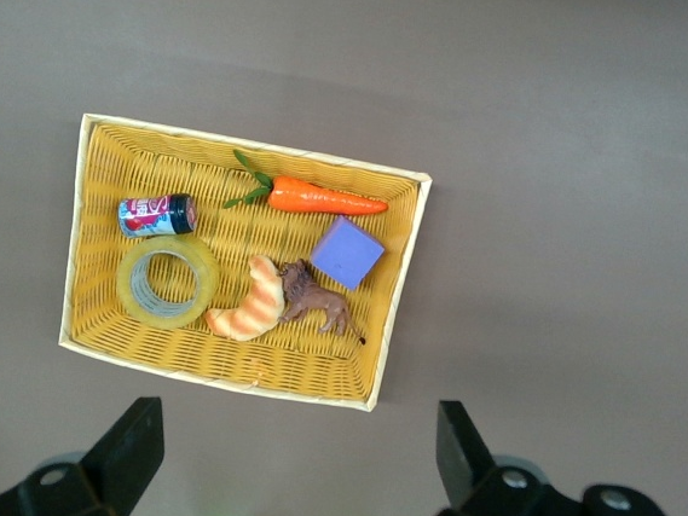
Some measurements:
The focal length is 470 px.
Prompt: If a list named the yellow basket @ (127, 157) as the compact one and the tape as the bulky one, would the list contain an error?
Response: yes

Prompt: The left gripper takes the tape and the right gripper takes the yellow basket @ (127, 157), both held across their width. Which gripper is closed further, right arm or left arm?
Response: left arm

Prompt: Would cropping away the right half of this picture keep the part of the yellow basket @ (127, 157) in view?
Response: yes

